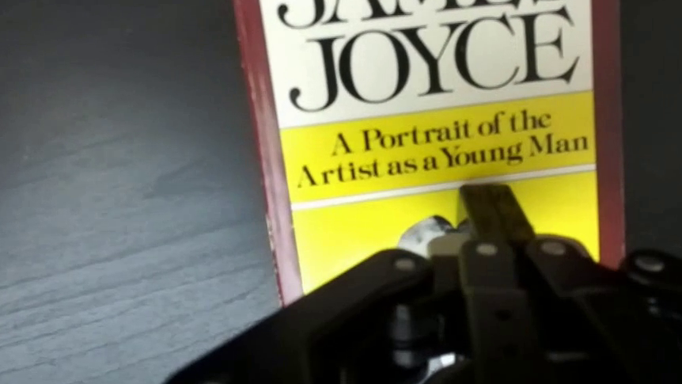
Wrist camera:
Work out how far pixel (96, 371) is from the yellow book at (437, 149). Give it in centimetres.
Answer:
12.9 centimeters
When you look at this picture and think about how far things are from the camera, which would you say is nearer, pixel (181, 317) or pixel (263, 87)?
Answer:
pixel (263, 87)
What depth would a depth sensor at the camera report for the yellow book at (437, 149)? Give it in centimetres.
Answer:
16.5 centimeters
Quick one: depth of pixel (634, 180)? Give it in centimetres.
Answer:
18.3 centimeters
